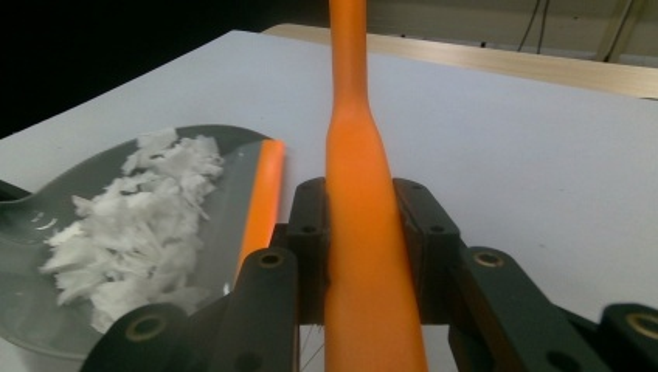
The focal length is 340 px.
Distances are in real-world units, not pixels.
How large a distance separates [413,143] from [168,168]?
0.184 m

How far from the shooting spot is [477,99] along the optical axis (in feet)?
0.972

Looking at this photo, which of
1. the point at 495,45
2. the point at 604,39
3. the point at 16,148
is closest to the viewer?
the point at 16,148

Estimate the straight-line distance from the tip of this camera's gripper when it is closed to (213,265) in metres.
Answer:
0.123

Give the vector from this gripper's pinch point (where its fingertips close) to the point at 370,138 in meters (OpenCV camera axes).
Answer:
(0.009, -0.026, 0.030)

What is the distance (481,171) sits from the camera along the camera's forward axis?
23.1cm

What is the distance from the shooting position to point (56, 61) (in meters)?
0.570

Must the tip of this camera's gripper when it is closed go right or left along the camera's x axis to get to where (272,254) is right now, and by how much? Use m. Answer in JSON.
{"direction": "left", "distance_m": 0.021}

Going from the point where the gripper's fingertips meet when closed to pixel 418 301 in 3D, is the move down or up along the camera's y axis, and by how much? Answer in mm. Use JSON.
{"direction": "down", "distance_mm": 21}

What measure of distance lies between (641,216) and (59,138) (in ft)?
1.661

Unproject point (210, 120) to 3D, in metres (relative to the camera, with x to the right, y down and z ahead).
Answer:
(-0.121, -0.067, 0.345)

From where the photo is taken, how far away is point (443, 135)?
0.267 m

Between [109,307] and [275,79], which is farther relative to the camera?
[275,79]

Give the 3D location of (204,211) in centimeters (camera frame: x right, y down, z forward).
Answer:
(-8.3, 1.8, 22.6)

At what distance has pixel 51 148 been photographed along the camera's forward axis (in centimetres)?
35.3

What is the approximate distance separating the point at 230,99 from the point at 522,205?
301 mm

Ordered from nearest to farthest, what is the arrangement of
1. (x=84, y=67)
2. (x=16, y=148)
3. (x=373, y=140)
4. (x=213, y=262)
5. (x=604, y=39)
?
(x=373, y=140)
(x=213, y=262)
(x=16, y=148)
(x=84, y=67)
(x=604, y=39)

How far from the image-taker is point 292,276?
0.066 m

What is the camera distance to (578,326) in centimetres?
6.2

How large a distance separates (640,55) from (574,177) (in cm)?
127.4

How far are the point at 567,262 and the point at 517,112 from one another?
0.146 m

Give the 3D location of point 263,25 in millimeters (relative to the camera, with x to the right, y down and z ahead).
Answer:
(-187, -458, 961)

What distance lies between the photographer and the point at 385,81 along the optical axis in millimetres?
348

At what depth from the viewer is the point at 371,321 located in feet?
0.238

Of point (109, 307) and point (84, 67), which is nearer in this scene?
point (109, 307)

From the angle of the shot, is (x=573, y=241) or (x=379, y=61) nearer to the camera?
(x=573, y=241)
